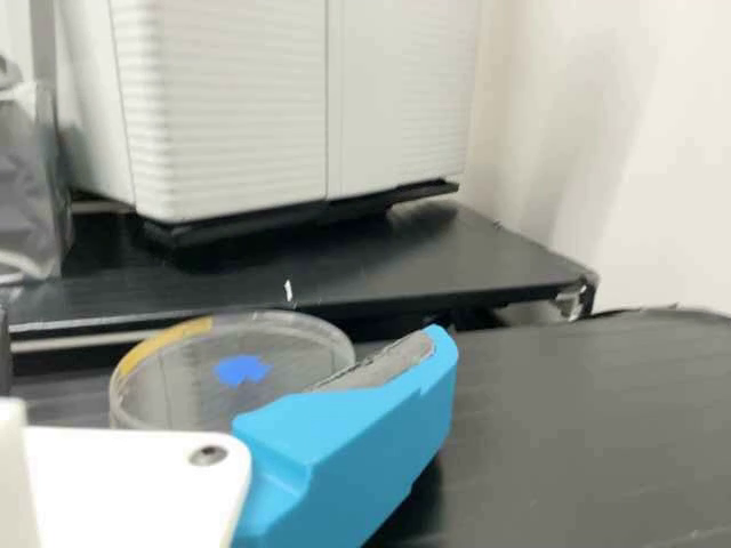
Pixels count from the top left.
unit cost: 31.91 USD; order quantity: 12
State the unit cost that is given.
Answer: The unit cost is 31.91 USD.
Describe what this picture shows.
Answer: A blue and white gripper is beside a clear round dish with a blue spot on a black surface, with a large pale ribbed object on a black shelf behind.
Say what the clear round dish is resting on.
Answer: The clear round dish is resting on a black surface.
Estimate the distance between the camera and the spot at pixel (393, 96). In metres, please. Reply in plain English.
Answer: The estimated depth of the spot at pixel (393, 96) from the camera is 0.398 m.
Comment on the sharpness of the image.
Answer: Somewhat soft and blurry
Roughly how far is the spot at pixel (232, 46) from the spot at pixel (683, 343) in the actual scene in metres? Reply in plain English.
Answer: A string stretched from the spot at pixel (232, 46) to the spot at pixel (683, 343) would measure 0.290 m.
